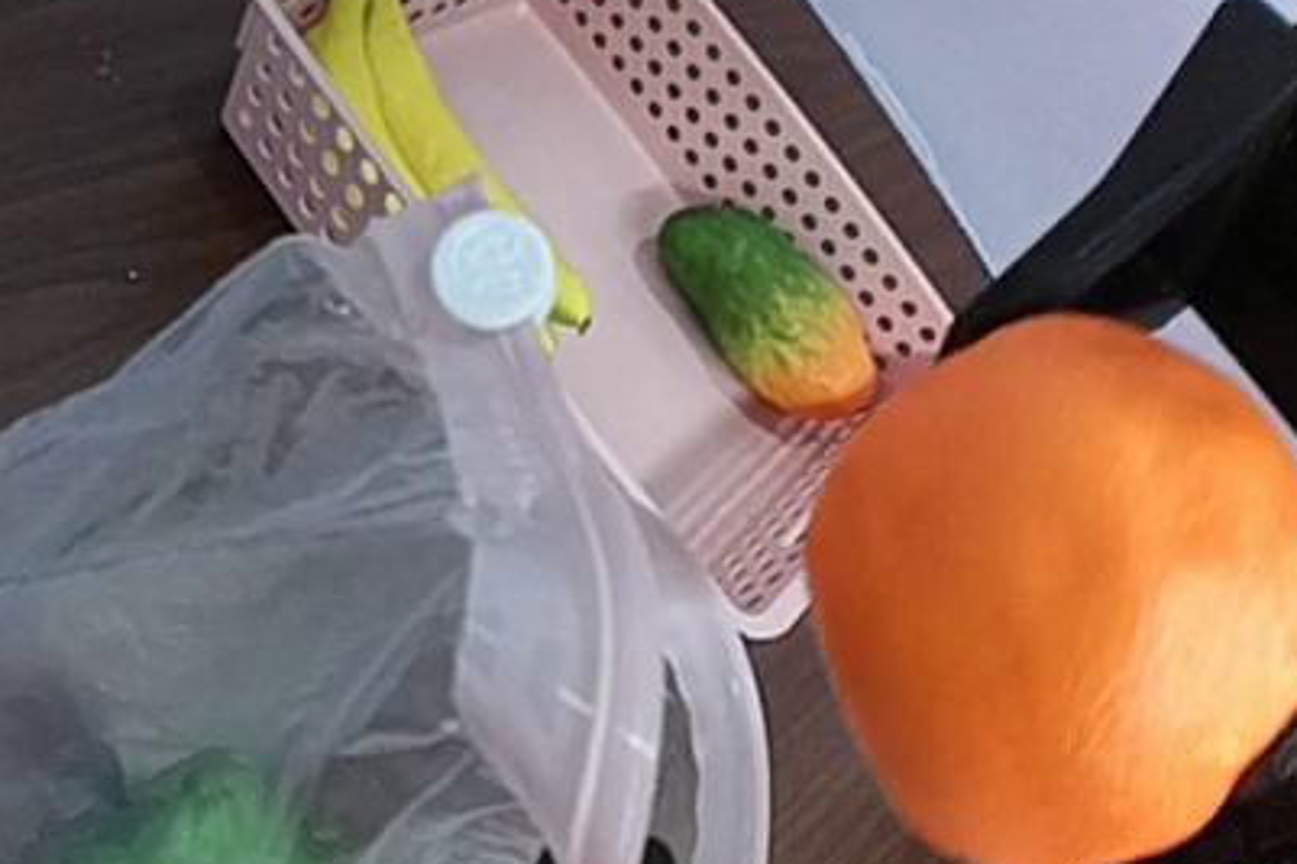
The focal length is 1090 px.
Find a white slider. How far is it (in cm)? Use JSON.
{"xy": [490, 273], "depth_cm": 13.9}
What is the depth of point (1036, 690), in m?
0.105
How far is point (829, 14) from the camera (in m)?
0.750
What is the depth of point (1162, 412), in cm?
11.4
